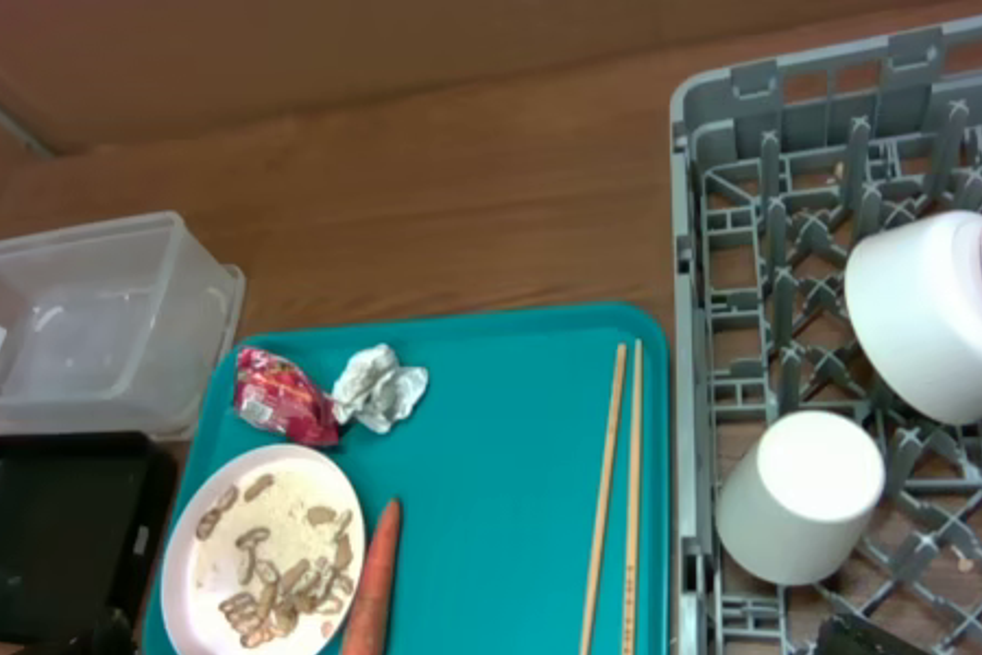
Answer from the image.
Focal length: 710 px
For the red snack wrapper at [282, 402], the width is 5.6cm.
The segment joining the red snack wrapper at [282, 402] and the teal tray at [485, 466] has a length of 19.4cm.
